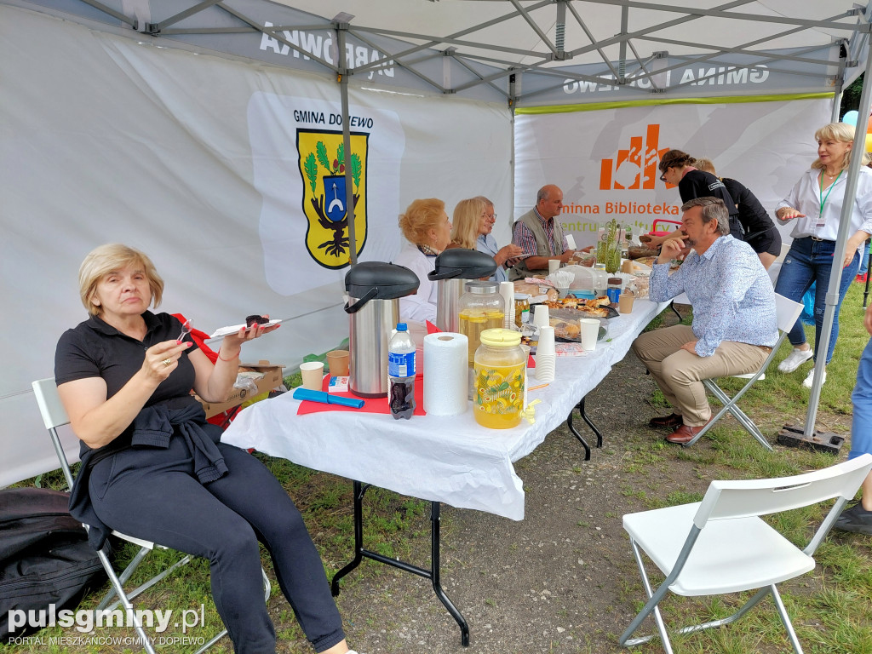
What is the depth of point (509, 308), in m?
2.359
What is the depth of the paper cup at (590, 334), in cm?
239.1
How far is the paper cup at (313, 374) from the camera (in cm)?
195.4
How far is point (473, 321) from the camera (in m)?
1.932
